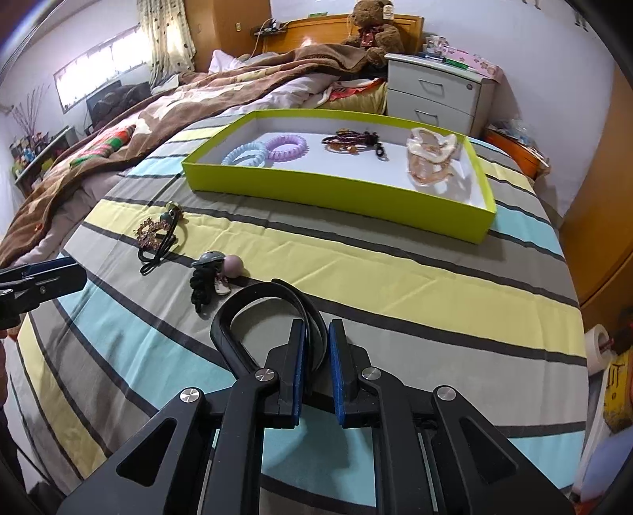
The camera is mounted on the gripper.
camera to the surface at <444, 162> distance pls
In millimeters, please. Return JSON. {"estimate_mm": 170}
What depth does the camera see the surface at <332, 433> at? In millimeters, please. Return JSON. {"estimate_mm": 97}
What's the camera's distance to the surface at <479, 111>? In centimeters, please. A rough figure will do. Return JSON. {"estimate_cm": 63}
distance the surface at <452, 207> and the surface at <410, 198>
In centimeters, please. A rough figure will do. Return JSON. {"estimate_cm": 3}
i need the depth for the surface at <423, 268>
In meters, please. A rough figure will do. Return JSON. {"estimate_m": 0.15}
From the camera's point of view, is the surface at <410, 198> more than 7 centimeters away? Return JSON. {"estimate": true}
